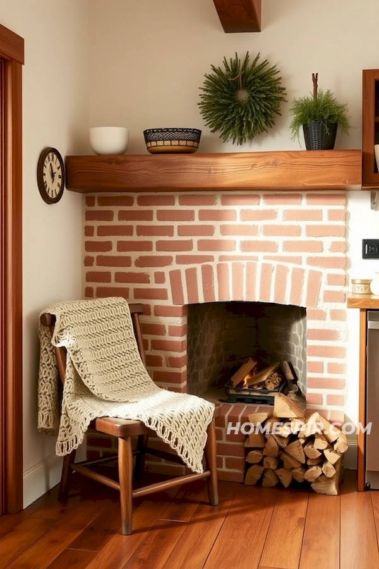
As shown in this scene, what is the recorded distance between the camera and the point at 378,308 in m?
2.96

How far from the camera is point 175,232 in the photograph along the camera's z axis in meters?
3.33

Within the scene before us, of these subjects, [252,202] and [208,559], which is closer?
[208,559]

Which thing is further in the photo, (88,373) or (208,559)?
(88,373)

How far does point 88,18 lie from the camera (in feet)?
11.3

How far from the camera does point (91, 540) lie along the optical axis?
2541 millimetres

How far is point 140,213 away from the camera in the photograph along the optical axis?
133 inches

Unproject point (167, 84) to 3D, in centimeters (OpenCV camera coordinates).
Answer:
(-11, -100, 340)

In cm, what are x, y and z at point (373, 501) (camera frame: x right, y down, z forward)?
(80, 94, 295)

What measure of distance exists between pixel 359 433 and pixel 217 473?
0.70 metres

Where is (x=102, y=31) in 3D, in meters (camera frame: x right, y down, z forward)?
(-0.44, -1.28, 3.46)

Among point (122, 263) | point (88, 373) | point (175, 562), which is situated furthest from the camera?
point (122, 263)

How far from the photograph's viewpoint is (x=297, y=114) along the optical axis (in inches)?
123

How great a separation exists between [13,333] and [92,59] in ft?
5.11

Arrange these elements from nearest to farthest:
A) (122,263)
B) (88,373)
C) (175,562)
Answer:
(175,562), (88,373), (122,263)

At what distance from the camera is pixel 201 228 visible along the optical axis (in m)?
3.30

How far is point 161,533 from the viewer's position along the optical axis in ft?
8.56

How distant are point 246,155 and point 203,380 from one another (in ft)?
4.35

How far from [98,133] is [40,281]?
78cm

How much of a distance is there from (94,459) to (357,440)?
1.27 meters

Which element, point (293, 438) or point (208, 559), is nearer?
point (208, 559)

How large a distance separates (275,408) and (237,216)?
36.3 inches

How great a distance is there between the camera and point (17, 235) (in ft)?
8.90
